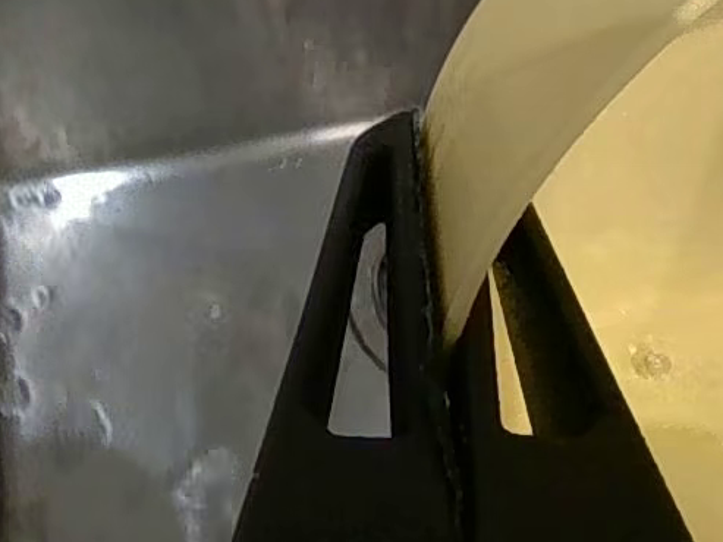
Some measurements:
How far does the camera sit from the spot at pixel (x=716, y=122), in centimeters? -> 16.0
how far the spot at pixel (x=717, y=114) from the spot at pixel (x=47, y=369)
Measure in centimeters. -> 38.3
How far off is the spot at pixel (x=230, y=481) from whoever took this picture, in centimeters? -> 45.8
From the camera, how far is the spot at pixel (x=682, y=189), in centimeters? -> 16.5
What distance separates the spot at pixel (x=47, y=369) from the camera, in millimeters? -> 468
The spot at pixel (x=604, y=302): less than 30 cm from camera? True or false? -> True.
